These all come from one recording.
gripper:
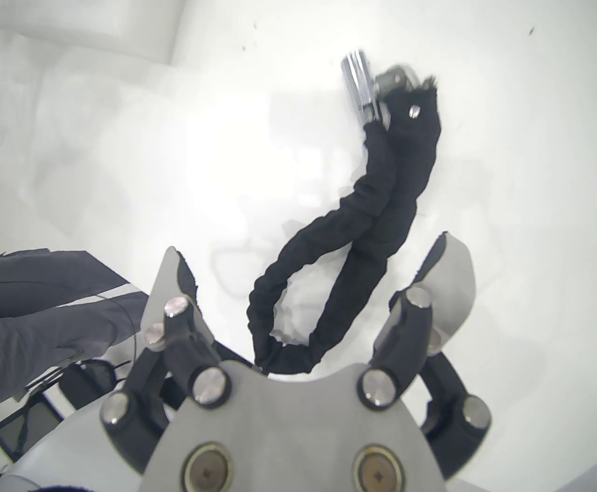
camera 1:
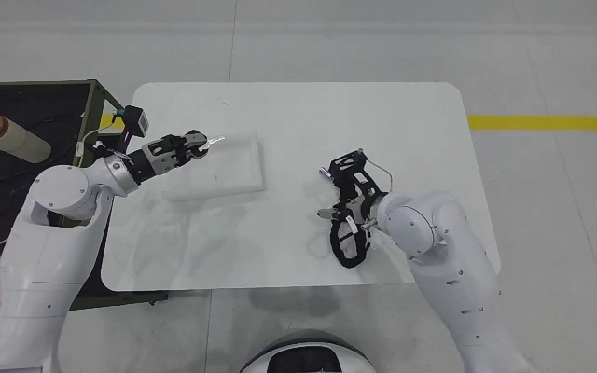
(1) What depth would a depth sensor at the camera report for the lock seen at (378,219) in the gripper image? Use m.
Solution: 0.162 m.
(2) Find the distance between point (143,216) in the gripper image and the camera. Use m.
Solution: 0.243 m.
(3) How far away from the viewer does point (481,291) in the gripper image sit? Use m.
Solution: 0.180 m.
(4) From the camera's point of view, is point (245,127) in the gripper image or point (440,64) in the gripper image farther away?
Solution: Point (245,127) in the gripper image.
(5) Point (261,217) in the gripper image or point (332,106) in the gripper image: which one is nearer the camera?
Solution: Point (332,106) in the gripper image.
